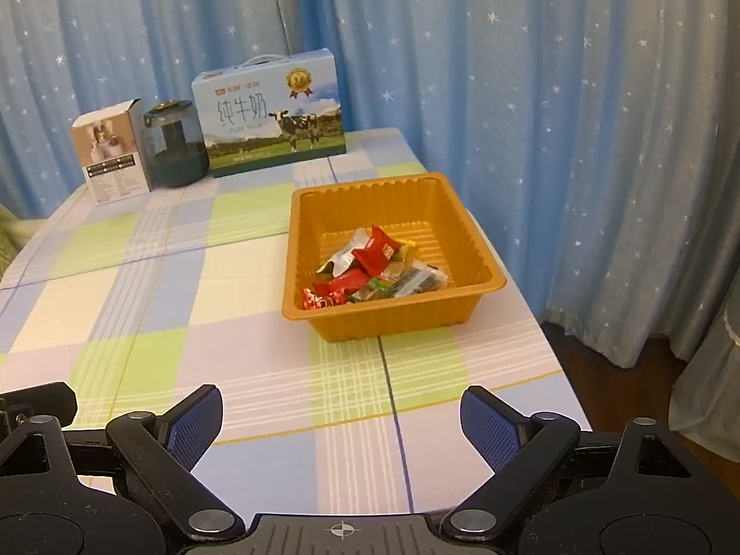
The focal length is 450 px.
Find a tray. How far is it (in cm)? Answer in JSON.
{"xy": [486, 284], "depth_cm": 41.0}
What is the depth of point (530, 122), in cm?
93.5
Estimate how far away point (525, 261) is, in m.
1.181
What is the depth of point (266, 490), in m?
0.339
